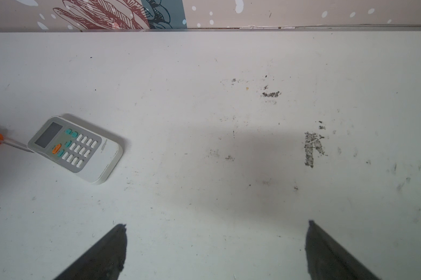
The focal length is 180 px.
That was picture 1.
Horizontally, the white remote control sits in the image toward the left.
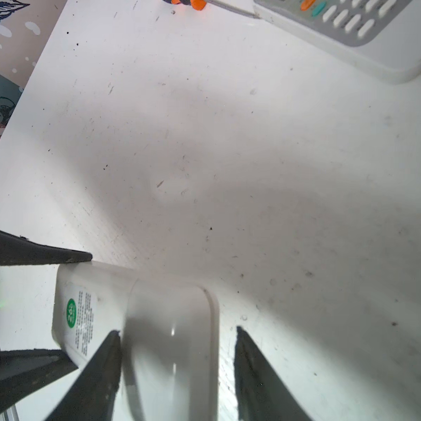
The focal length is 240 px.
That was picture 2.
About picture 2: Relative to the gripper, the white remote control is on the right.
